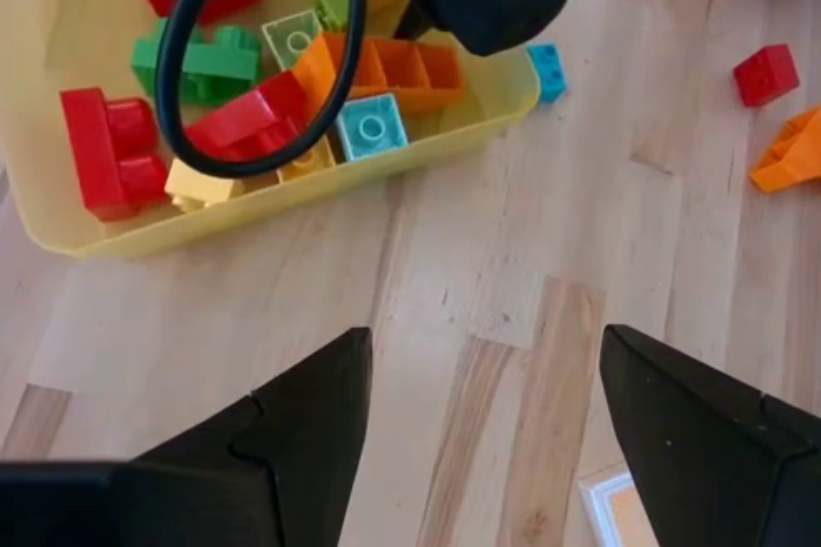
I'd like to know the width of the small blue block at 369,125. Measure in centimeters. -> ~3.5 cm.
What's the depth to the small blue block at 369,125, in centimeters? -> ~29.2 cm.
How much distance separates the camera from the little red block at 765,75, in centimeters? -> ~37.3 cm.
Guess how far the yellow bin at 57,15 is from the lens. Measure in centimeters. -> ~31.1 cm.
